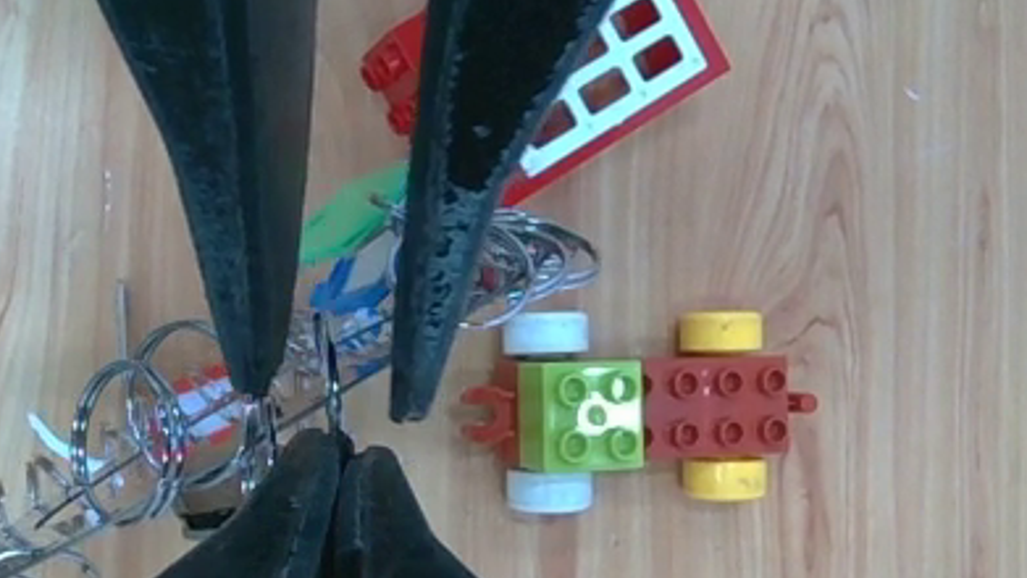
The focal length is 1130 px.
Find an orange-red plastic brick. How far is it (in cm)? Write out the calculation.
Position in the image: (721, 403)
Edges: (728, 358), (730, 455)
Size in the image = √((730 - 728)² + (455 - 358)²) = 97 px
Actual size ≈ 3.1 cm
Depth = focal length × actual size / size in the image = 1130 × 3.1 / 97 = 36.1 cm
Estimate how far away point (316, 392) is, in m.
0.349
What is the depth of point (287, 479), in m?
0.127
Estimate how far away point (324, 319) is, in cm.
34.9
